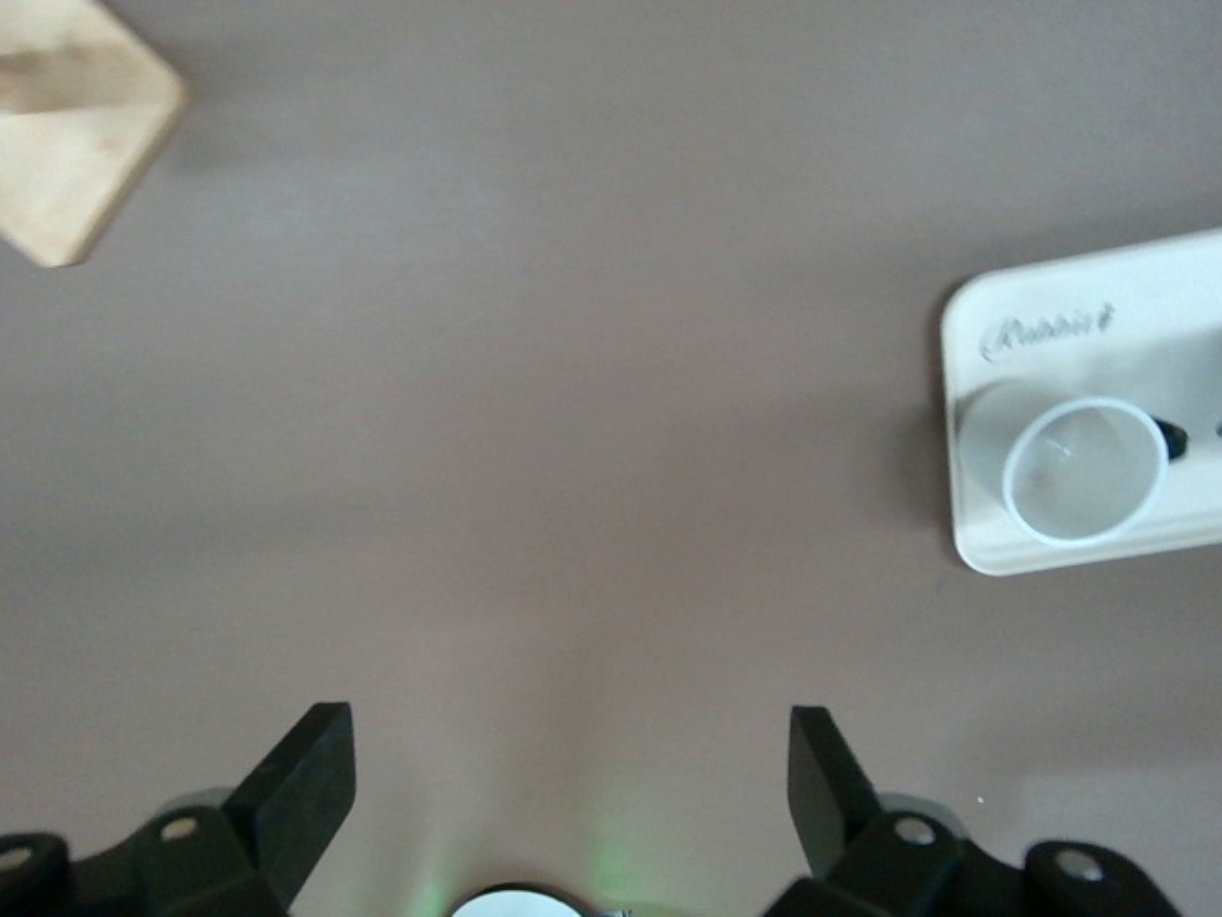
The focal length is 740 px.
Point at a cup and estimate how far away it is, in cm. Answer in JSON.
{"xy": [1081, 467], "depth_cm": 51.3}
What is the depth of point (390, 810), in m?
0.650
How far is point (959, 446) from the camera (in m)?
0.523
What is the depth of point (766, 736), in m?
0.613
